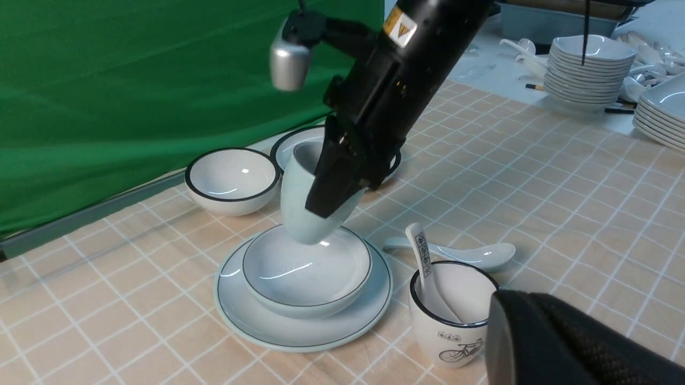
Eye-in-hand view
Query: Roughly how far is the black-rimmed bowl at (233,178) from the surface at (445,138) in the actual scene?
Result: About 0.365m
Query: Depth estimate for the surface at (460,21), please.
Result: About 0.300m
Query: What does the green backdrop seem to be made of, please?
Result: Fabric
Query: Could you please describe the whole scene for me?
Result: A dark robotic gripper is holding a pale cup above a white bowl that sits on a plate. Nearby are more dark-rimmed bowls, a mug with a bicycle drawing and a spoon in it, and another spoon lying on a checked surface. A green backdrop hangs behind, and stacks of white dishes stand at the upper right.
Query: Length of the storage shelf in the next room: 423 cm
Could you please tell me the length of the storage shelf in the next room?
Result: The storage shelf in the next room is 423 cm long.
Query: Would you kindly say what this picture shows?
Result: It shows a black robotic gripper holding a light-coloured cup over tableware arranged on a beige checked surface.
